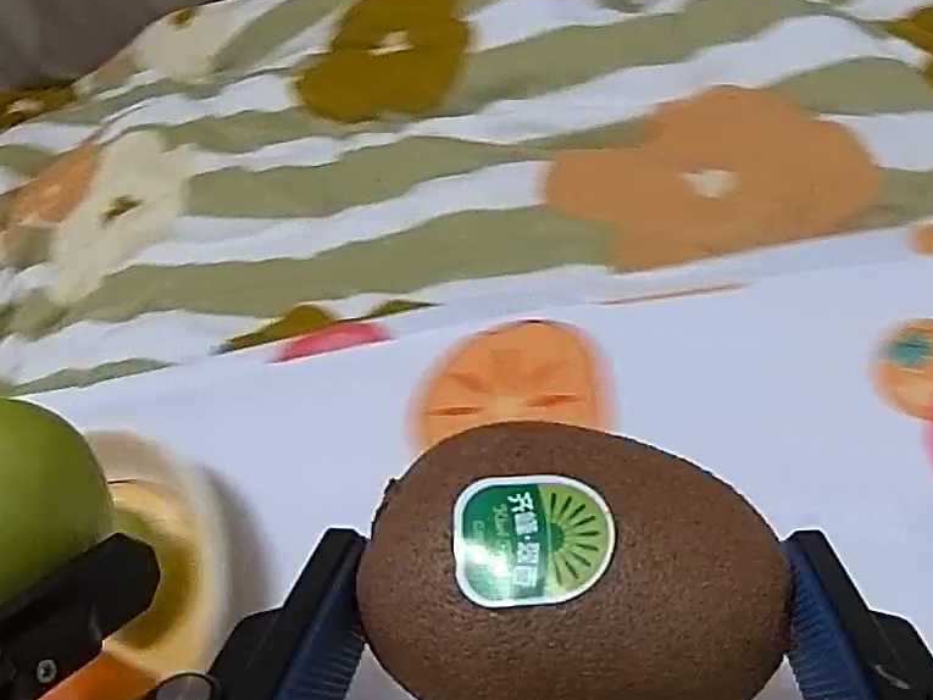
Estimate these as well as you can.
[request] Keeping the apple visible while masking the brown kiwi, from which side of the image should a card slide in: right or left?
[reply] Right.
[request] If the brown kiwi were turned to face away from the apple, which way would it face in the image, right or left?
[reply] Right.
